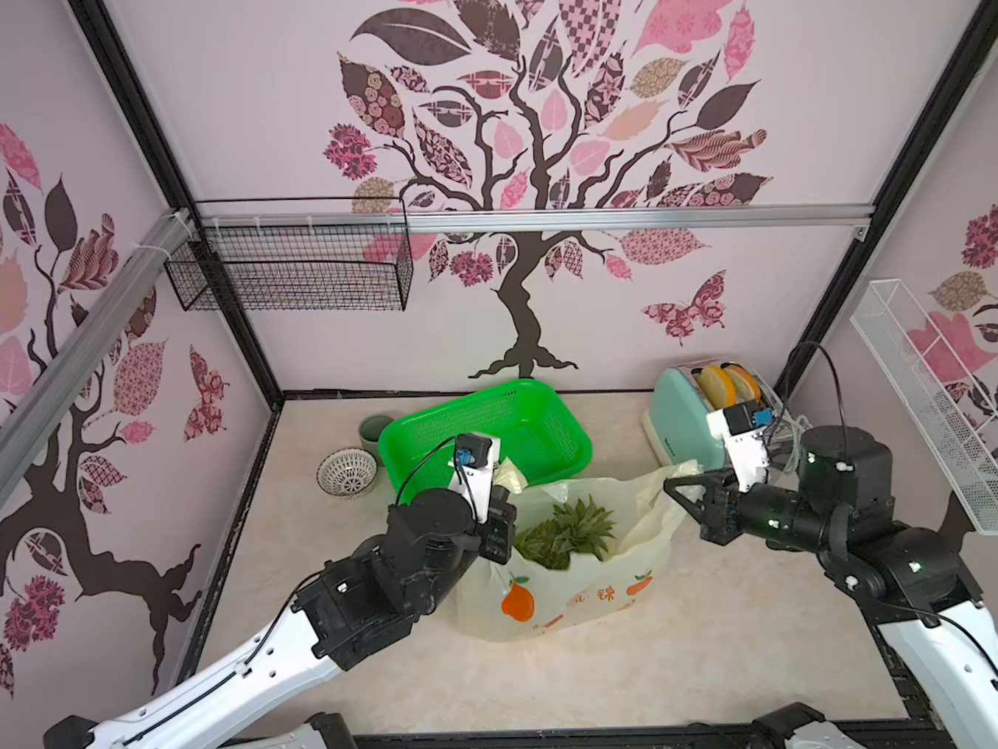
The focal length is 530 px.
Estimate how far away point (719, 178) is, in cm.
91.5
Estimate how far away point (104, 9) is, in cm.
71.3
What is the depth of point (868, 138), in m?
0.871
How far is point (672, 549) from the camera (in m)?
0.984
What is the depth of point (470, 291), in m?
1.078
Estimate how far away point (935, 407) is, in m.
0.833
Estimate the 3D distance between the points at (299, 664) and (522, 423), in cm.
78.7
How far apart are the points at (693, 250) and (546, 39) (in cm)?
44.6
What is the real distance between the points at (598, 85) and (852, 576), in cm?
75.5
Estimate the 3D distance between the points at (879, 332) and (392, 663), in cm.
100.6
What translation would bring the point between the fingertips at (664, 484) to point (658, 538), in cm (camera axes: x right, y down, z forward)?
-0.1, 6.9, 2.1
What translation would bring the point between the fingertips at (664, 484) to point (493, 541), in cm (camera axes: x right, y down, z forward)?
-20.7, 5.6, -7.1
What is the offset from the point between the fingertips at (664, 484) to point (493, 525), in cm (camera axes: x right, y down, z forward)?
-20.7, 3.7, -8.4
